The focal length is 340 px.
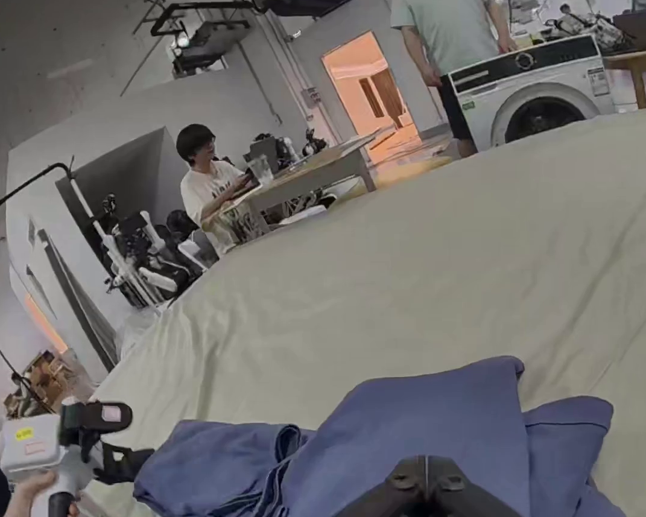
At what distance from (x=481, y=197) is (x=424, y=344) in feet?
1.26

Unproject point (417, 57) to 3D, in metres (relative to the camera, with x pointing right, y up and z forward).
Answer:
(0.428, 1.097, 1.620)

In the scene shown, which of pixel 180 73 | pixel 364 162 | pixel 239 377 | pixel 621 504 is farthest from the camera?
pixel 180 73

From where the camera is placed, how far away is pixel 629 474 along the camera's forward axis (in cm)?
10.5

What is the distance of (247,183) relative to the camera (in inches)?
72.27

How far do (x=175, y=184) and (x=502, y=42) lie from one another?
16.532ft

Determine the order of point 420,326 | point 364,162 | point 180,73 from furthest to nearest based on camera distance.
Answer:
point 180,73 > point 364,162 > point 420,326

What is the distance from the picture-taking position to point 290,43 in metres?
5.95

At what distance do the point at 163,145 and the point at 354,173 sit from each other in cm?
472.2

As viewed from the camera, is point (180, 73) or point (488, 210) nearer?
point (488, 210)

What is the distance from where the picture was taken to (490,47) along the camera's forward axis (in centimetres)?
144.4

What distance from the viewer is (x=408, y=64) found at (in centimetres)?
538.7

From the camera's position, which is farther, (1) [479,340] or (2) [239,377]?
(2) [239,377]

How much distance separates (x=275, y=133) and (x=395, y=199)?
5883 millimetres

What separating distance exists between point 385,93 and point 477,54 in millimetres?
4883

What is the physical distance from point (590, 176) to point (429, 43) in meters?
1.54

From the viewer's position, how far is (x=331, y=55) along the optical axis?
19.377 ft

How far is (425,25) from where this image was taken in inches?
60.32

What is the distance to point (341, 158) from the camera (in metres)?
1.26

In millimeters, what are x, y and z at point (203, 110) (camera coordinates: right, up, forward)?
(-2095, 2448, 5355)

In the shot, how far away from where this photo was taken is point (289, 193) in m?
1.49

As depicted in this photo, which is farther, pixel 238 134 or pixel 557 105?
pixel 238 134

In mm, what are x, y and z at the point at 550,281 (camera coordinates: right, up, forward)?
(220, -17, 284)
